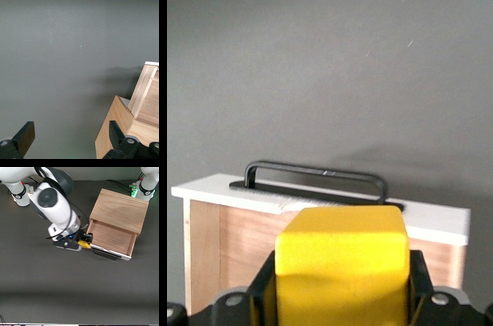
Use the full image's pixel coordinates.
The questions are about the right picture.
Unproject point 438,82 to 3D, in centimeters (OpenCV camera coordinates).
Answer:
(14.0, -10.3, 44.4)

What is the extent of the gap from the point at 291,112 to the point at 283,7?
14.7 centimetres

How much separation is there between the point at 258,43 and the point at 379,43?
0.184m

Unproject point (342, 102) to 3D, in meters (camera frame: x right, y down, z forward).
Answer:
(0.019, -0.084, 0.499)

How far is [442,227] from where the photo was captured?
1.147 feet

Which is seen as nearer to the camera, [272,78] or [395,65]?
[395,65]

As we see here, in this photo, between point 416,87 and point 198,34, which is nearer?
point 416,87

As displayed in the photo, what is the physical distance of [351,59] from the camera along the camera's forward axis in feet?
1.576

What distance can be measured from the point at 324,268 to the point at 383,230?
26mm

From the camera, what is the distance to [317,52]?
497 millimetres

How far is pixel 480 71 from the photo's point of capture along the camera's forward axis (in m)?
0.422

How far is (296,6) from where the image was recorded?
0.493 metres

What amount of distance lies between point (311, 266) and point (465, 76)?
0.374m

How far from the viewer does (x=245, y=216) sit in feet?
1.629

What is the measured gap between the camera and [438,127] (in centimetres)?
45.7

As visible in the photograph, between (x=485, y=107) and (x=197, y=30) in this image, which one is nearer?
(x=485, y=107)

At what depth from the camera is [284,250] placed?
5.29 inches

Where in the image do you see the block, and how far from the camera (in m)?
(342, 280), 0.133 m
